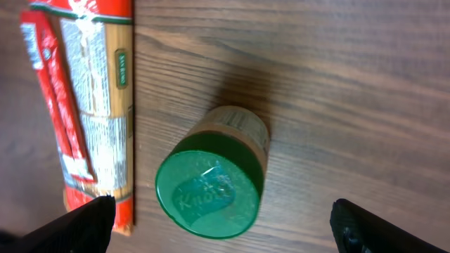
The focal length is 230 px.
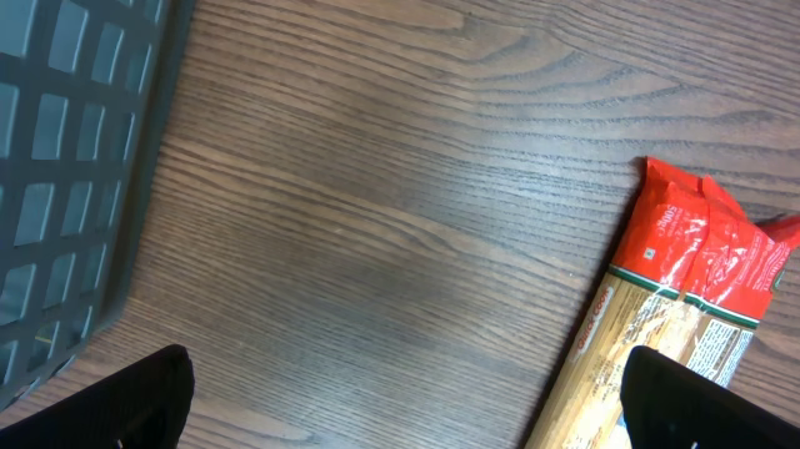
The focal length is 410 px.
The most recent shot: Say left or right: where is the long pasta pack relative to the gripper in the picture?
Right
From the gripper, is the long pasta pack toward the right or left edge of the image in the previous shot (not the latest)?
Left
